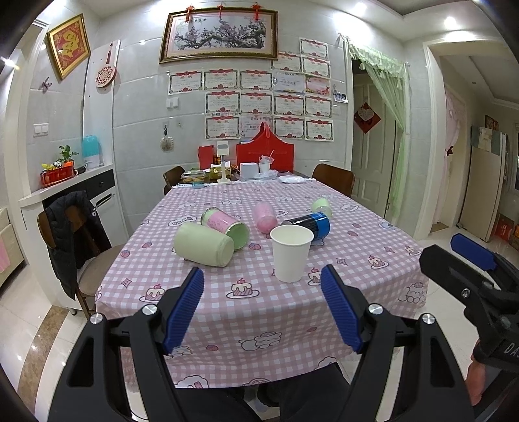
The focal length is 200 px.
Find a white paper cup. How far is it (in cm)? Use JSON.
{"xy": [292, 268], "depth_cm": 33.1}
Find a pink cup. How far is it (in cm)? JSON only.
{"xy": [263, 213], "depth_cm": 52.3}
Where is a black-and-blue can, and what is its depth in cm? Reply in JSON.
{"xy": [316, 221], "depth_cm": 45.6}
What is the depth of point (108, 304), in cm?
25.3
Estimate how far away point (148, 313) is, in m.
0.071
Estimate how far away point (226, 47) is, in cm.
115.8
